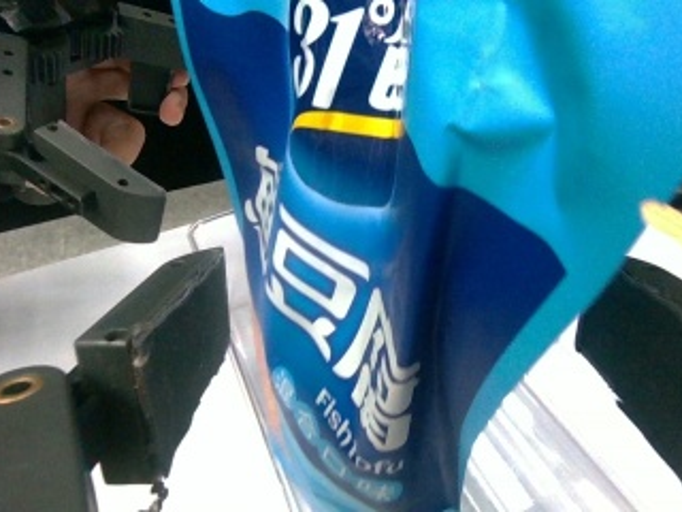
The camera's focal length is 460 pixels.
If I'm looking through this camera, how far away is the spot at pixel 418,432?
Roughly 0.112 m from the viewpoint.

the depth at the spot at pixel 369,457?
About 0.123 m.

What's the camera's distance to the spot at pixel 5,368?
The camera is 0.301 m from the spot at pixel 5,368.

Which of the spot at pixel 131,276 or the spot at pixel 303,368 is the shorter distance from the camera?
I'd say the spot at pixel 303,368.

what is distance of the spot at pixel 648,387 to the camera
Its depth is about 0.076 m.

